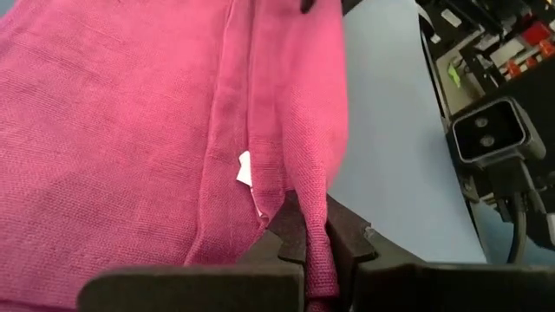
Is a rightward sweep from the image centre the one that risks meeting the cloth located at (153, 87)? No.
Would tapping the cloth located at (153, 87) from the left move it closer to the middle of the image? Yes.
